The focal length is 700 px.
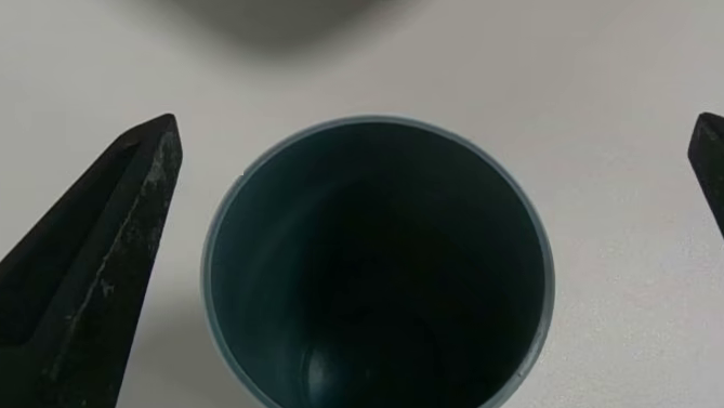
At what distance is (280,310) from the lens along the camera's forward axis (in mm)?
209

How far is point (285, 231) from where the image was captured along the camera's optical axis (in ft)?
0.606

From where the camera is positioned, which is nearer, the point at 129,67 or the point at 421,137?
the point at 421,137

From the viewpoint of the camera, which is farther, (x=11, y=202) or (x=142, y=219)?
(x=11, y=202)

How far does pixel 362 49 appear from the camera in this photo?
0.991ft

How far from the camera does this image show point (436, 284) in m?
0.222

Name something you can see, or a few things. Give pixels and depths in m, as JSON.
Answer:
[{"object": "cup", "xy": [380, 279], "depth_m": 0.235}]

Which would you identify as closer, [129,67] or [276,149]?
[276,149]

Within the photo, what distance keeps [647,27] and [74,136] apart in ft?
0.830

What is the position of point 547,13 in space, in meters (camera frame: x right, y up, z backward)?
(0.084, 0.087, -0.310)

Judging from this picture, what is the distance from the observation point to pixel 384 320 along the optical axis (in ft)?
0.809

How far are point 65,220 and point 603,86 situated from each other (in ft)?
0.827

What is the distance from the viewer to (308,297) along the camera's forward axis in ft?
0.743

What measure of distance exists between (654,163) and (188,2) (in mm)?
214

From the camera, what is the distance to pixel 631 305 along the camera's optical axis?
253mm

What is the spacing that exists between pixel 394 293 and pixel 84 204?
156mm

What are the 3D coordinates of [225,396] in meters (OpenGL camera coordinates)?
(-0.045, -0.064, -0.241)

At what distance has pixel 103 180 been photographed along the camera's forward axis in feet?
0.330
